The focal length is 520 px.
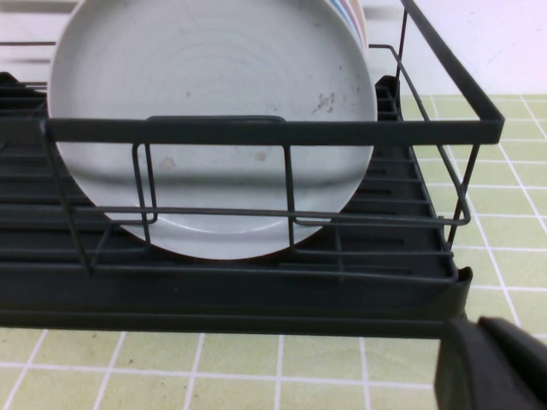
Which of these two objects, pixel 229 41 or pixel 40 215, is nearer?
pixel 229 41

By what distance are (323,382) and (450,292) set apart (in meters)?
0.09

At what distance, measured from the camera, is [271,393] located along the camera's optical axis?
298mm

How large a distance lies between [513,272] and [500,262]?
0.037ft

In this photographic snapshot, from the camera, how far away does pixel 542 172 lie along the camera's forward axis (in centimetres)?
45.5

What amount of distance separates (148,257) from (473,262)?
0.741 ft

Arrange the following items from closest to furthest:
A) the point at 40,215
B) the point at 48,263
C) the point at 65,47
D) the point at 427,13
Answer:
the point at 65,47 → the point at 48,263 → the point at 40,215 → the point at 427,13

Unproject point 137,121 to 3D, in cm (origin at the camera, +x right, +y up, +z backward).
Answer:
(-6.2, 4.4, -24.1)

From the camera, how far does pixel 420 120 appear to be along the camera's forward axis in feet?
1.72

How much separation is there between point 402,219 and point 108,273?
0.18 m

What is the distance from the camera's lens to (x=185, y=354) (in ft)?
1.05

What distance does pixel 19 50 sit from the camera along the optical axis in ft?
1.83

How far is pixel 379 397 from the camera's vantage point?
0.29 metres

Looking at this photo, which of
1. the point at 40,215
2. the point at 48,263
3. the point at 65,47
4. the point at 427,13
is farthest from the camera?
the point at 427,13

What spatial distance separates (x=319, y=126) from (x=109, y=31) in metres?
0.14

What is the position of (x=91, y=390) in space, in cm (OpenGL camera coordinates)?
(-10.3, -10.0, -30.0)

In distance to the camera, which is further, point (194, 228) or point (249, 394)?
point (194, 228)

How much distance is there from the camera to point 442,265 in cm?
32.1

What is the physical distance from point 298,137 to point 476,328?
5.91 inches

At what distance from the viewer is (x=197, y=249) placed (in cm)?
35.5

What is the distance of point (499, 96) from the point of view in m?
0.57

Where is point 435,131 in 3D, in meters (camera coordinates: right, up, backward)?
(0.075, 0.039, -0.238)

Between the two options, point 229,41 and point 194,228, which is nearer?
point 229,41
